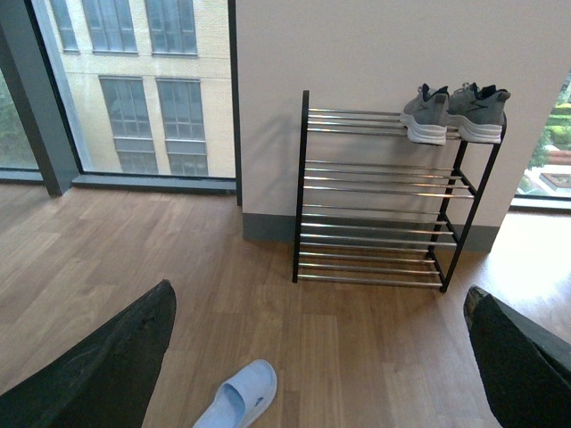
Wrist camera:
Prompt: Where in the image can you see the slipper? Not visible? Then just say "None".
Response: (239, 399)

Prompt: Pixel (152, 377) and pixel (207, 314): which of them is farther from the lens?
Response: Pixel (207, 314).

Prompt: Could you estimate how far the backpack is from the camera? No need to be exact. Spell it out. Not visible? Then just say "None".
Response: None

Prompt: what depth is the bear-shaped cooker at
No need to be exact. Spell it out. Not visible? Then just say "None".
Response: None

